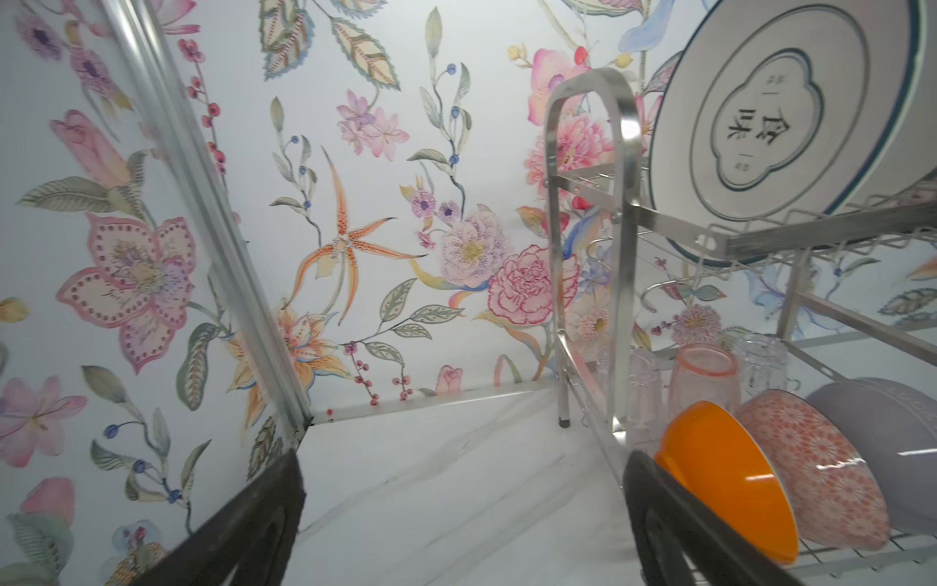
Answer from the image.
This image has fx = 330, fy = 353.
the orange-and-white flower-patterned ceramic bowl at (x=841, y=511) forward offset from fingertips along the gripper's pointing direction: 84 mm
fingertips → the dish rack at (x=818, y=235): 193 mm
fingertips to the orange bowl at (x=710, y=454): 285 mm
gripper line-up move for the orange-and-white flower-patterned ceramic bowl at (x=841, y=511): 284 mm right; 165 mm down
